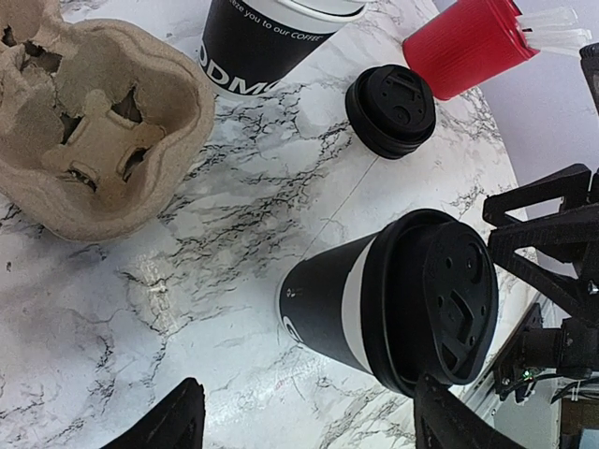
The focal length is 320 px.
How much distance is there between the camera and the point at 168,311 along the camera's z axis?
0.173 metres

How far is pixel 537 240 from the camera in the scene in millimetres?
126

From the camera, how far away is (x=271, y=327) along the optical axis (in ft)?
0.672

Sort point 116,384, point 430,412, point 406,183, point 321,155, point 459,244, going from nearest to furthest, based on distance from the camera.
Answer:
point 430,412, point 459,244, point 116,384, point 321,155, point 406,183

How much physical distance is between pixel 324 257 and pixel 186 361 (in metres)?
0.105

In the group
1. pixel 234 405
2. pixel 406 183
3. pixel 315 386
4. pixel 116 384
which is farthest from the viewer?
pixel 406 183

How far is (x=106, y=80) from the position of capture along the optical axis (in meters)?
0.142

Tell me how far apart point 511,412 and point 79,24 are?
0.636m

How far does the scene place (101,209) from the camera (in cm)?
12.9

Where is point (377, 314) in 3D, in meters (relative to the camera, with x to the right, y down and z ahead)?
(0.025, 0.029, 0.105)

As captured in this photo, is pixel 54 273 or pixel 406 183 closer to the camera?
pixel 54 273

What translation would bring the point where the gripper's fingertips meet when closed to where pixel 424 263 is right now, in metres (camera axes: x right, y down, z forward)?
(0.041, -0.042, 0.013)

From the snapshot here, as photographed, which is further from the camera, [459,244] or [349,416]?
[349,416]

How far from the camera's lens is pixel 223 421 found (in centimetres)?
17.4

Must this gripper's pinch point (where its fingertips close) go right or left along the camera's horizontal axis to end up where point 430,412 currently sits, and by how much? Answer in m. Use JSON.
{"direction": "right", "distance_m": 0.035}

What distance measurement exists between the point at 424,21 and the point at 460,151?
246mm

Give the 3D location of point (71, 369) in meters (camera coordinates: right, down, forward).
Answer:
(-0.134, 0.080, 0.136)

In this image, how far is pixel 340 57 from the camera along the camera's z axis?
0.290 metres

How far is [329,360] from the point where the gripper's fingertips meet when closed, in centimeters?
13.7

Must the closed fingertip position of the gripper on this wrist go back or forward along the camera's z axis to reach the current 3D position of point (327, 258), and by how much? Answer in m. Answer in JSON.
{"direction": "forward", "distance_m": 0.073}

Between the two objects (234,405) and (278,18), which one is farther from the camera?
(234,405)

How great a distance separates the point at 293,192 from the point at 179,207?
0.277 feet

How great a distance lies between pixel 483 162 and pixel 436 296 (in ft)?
1.276

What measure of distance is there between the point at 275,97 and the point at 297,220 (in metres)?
0.102

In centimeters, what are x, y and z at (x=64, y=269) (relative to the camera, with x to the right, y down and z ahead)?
(-13.9, 2.3, 14.5)

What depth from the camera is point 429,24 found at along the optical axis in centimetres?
32.2

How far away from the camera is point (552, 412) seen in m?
0.475
